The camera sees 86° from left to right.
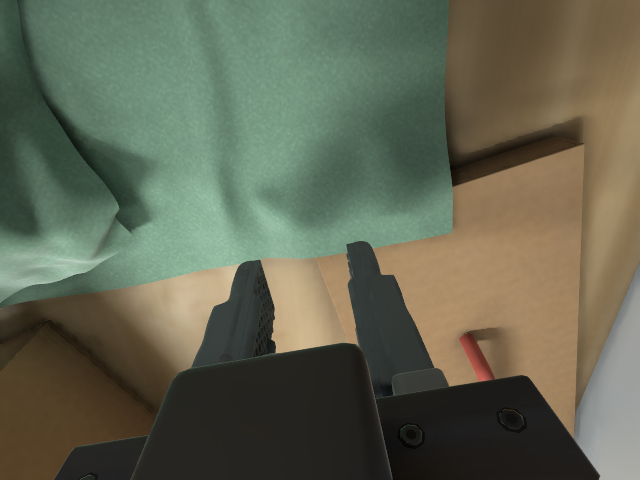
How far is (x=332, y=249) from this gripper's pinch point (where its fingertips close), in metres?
0.040

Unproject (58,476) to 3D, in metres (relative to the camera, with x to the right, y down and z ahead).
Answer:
(-0.050, 0.046, 0.066)

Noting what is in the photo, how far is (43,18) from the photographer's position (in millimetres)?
159

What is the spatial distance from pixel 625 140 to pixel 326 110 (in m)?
0.181

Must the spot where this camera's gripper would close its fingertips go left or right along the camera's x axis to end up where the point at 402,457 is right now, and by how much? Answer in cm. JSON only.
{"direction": "right", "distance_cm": 1.9}

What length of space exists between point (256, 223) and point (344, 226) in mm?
55

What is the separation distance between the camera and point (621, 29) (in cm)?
17.9

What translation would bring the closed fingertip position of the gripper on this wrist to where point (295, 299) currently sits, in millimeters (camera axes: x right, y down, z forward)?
(-12, 25, 86)

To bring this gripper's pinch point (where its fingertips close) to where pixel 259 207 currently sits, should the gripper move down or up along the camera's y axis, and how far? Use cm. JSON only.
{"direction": "up", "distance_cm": 3.6}

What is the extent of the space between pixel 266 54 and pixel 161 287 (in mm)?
159

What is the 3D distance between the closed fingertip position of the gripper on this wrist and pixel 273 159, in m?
0.077

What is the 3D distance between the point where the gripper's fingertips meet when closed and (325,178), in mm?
65

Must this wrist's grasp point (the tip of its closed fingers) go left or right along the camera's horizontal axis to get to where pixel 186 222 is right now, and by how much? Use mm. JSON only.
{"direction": "left", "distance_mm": 76}

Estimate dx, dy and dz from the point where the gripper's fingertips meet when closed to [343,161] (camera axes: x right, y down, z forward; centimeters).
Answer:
(1.8, -6.1, 3.8)

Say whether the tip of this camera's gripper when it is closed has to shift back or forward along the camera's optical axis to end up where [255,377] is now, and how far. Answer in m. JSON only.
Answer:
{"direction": "back", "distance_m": 0.106}

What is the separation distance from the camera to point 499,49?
0.588ft

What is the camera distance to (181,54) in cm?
16.9

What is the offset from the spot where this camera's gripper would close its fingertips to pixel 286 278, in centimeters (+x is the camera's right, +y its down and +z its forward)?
(-1.8, 0.9, 7.7)

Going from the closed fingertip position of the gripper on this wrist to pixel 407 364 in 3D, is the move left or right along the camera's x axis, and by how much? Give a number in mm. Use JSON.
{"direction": "right", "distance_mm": 27}

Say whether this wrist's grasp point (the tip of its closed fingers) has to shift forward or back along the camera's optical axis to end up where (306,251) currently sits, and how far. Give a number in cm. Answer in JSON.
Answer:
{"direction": "forward", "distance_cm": 3.8}
